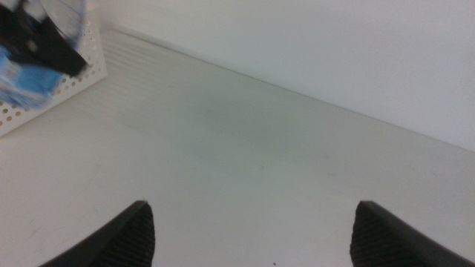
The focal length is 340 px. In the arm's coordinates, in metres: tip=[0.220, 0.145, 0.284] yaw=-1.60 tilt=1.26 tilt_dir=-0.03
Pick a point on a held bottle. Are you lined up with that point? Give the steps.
Held bottle: at (27, 70)
Spot straight below the gripper: below the image
Gap right in the image ≈ -0.209 m
Gap up in the image ≈ 0.215 m
Image right, in the arm's axes = (cos(yaw), sin(yaw)) = (cos(-1.60), sin(-1.60)) = (-0.029, -1.000)
Image up, in the arm's axes = (-sin(yaw), cos(yaw)) = (1.000, -0.029)
Move = gap right · image right + gap up · image up = -0.209 · (-0.029, -1.000) + 0.215 · (1.000, -0.029) = (0.221, 0.203) m
Goal = tip + move = (0.220, 0.145) + (0.221, 0.203) = (0.441, 0.348) m
Distance to move = √(0.221² + 0.203²) = 0.300 m
Lined up (within 0.02 m)? 0.300 ≥ 0.02, so no
